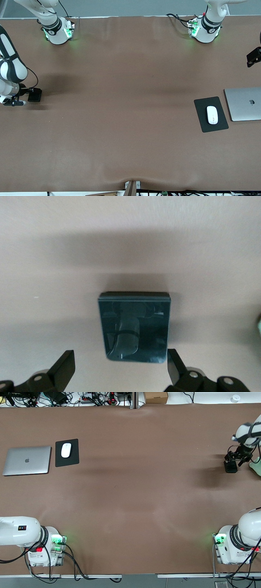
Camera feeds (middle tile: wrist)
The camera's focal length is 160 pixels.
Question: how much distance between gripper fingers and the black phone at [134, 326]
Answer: The gap from the gripper tips to the black phone at [134, 326] is around 3.1 centimeters.

